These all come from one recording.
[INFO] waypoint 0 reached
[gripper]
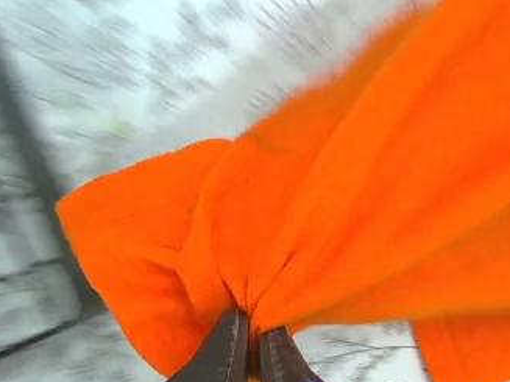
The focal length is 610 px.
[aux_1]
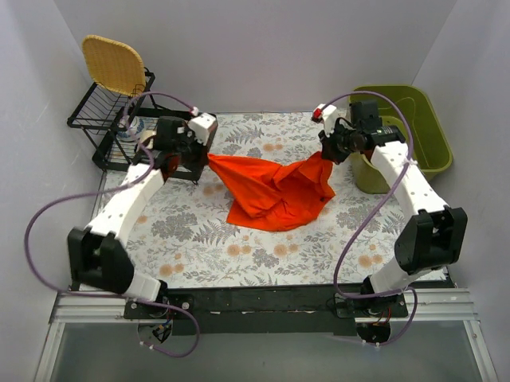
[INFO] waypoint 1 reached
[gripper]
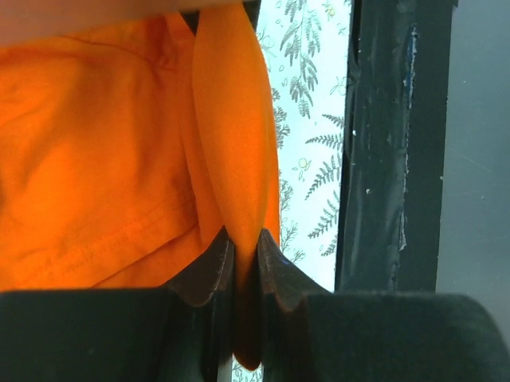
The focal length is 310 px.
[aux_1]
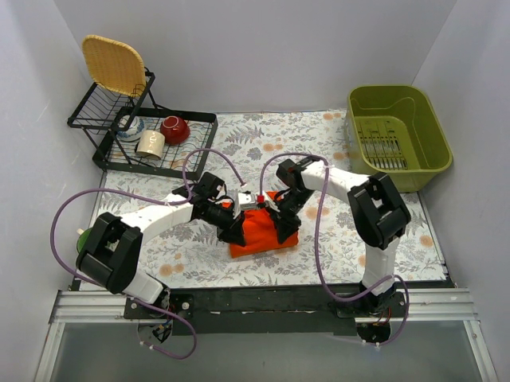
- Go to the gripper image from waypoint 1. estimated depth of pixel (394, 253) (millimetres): 280
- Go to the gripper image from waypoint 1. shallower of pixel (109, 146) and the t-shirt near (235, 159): t-shirt near (235, 159)
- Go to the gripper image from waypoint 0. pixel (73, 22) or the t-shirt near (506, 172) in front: t-shirt near (506, 172)
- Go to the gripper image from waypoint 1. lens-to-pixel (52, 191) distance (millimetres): 161
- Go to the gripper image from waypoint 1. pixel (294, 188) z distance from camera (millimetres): 235
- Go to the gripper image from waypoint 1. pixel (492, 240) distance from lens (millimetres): 350
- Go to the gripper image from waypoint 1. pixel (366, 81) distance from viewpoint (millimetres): 270
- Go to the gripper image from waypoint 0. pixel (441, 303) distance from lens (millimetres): 271
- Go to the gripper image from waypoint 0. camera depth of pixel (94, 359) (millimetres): 324
